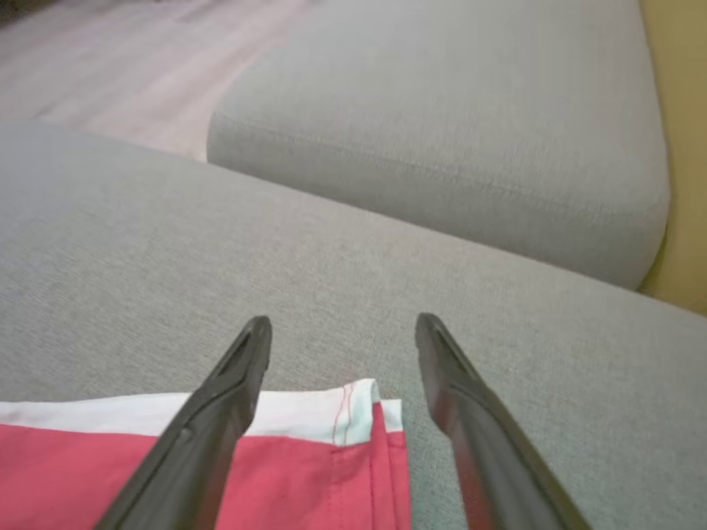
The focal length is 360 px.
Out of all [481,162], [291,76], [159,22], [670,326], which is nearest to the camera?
[670,326]

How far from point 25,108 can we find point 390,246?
1.466 m

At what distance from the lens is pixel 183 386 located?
20.8 centimetres

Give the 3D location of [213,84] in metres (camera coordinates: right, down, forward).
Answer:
(-0.489, -0.636, 1.253)

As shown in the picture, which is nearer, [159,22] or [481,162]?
[481,162]

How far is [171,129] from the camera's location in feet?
3.509

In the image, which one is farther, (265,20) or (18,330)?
(265,20)

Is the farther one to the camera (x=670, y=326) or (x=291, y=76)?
(x=291, y=76)

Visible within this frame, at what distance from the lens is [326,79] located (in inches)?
20.27

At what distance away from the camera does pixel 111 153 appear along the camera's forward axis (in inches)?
14.09

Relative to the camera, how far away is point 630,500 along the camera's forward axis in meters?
0.192

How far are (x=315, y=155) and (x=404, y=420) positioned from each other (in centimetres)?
31.8

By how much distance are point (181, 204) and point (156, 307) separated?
114mm

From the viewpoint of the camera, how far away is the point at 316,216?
31.8 cm

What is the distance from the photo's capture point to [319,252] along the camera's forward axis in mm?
290

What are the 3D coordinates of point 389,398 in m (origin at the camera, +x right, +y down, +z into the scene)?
(0.021, 0.078, 0.215)

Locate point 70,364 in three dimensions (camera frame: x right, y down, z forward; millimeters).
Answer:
(-172, 61, 212)

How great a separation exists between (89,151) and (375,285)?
33.1cm

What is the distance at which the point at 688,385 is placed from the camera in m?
0.241

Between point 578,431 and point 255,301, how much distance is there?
0.701 ft

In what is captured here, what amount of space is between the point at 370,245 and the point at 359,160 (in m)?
0.163

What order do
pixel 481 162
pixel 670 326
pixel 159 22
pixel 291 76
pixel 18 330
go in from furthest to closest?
pixel 159 22
pixel 291 76
pixel 481 162
pixel 670 326
pixel 18 330

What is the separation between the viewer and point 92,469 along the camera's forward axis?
0.576 feet
